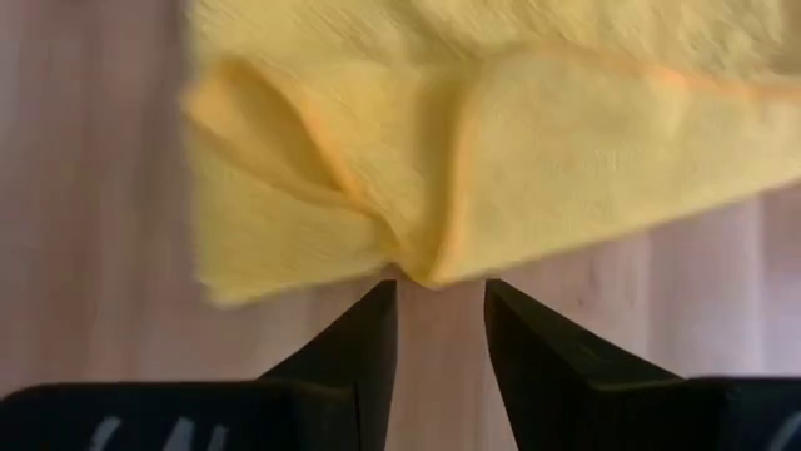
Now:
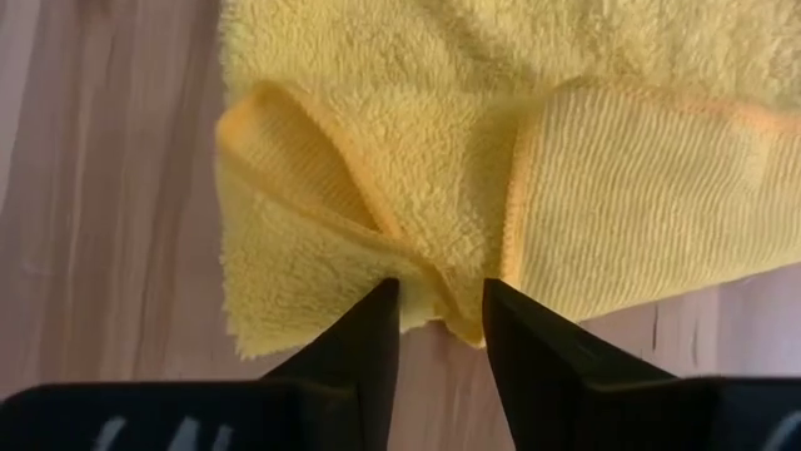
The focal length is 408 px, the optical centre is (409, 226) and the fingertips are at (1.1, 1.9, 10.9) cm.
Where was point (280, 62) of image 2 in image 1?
[245, 40]
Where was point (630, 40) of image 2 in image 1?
[563, 16]
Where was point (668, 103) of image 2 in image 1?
[595, 69]
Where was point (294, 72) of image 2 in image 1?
[259, 49]
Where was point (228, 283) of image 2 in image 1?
[200, 241]
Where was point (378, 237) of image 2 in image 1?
[338, 195]
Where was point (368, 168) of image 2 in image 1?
[328, 135]
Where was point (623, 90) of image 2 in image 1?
[556, 60]
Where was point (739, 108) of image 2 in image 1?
[657, 72]
